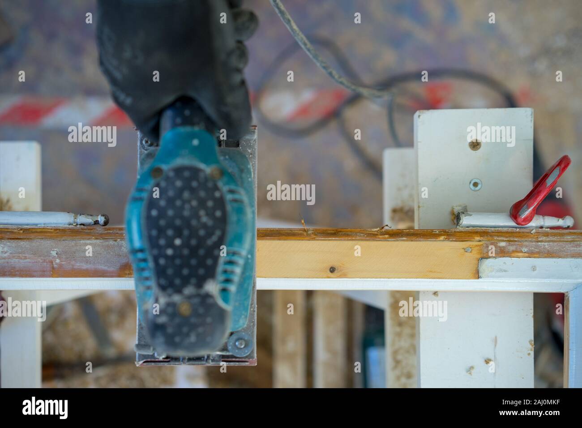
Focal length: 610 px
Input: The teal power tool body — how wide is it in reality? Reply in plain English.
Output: It measures about 3.5 inches.
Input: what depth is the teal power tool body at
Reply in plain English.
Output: Its depth is about 16.6 inches.
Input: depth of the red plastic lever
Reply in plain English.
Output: 21.6 inches or so.
